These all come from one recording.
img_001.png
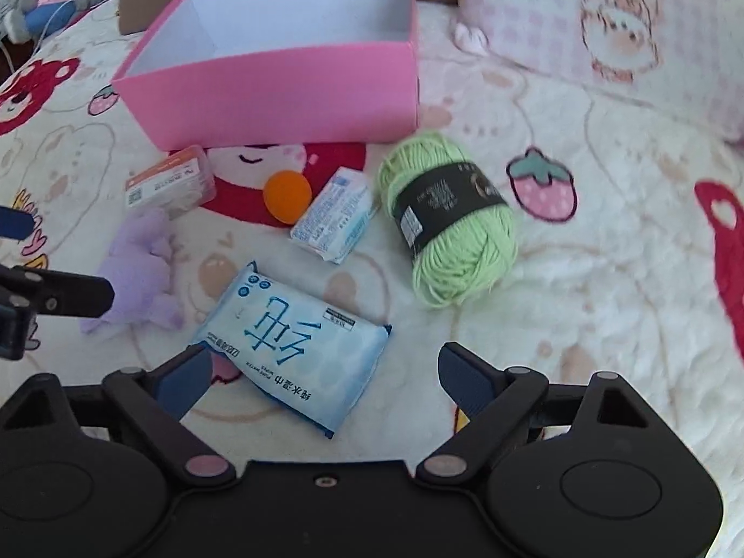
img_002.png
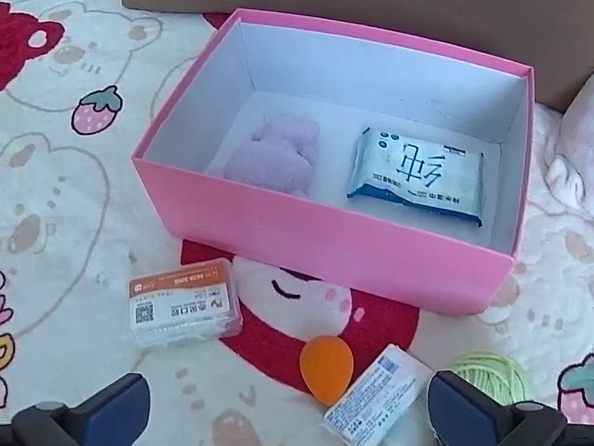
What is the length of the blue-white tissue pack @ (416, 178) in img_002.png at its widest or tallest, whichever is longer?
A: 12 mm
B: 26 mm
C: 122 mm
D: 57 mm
C
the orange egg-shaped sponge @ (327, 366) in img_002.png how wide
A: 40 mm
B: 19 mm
A
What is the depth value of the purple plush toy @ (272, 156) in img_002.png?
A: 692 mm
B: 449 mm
B
